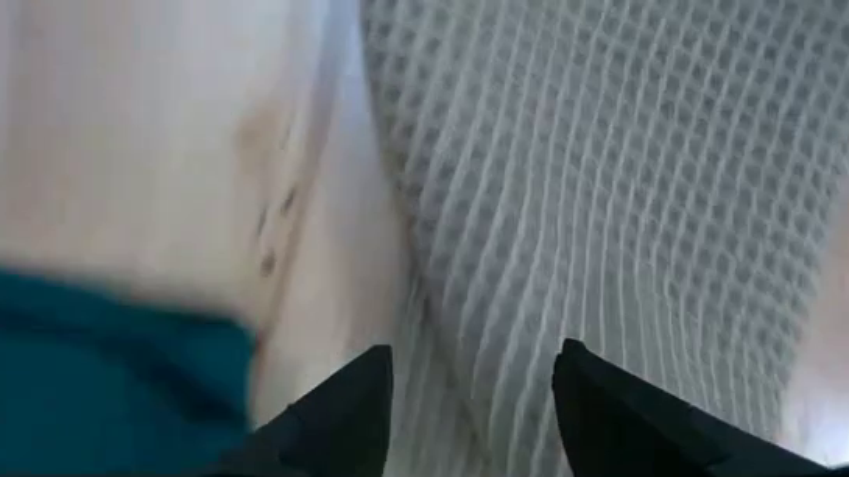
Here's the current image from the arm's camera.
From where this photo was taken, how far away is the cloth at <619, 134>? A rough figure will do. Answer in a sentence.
The distance between the lens and the cloth at <619, 134> is 0.17 m.

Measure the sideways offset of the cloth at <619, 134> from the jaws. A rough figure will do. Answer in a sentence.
In the left-right direction, the cloth at <619, 134> is displaced from the claw by 0.05 m right.

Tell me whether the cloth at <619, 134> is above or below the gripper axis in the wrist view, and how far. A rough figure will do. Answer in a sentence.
For the arm to point straight at the cloth at <619, 134>, its up/down shift in the gripper's own frame is 0.04 m up.

